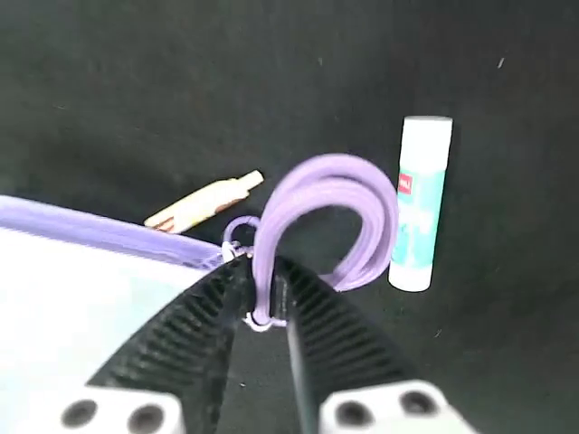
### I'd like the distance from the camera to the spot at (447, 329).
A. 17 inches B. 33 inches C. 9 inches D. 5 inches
C

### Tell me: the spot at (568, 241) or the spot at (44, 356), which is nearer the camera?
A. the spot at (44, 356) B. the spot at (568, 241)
B

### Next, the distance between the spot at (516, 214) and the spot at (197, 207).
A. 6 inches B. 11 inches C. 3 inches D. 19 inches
A

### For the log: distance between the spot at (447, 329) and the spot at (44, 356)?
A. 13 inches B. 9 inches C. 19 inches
B

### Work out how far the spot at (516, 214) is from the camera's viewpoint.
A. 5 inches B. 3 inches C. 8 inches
C

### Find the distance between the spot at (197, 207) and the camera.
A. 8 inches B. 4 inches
A

